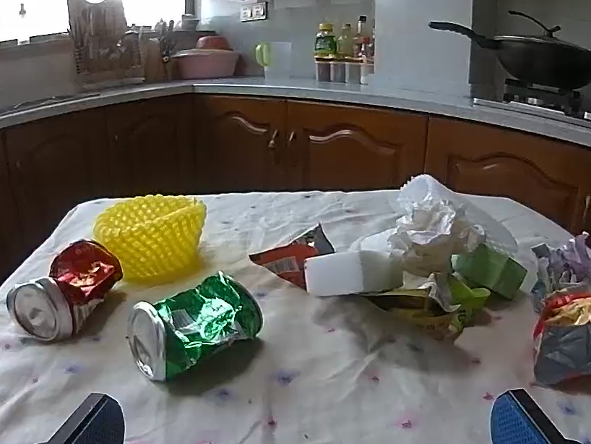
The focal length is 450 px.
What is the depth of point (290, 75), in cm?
176.4
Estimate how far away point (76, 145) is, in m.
1.250
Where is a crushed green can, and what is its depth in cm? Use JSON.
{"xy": [179, 332], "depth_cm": 28.2}
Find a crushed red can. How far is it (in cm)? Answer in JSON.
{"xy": [50, 309], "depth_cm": 29.5}
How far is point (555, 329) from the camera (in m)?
0.263
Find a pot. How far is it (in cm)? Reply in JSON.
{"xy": [548, 61], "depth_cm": 96.1}
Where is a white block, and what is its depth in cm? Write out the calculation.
Pixel: (344, 272)
Endpoints: (306, 277), (401, 267)
Apparent size = sqrt((401 - 306)^2 + (277 - 267)^2) = 96 px
Physical size ≈ 7.3 cm
Depth = focal length * physical size / apparent size = 450 * 7.3 / 96 = 34.2 cm
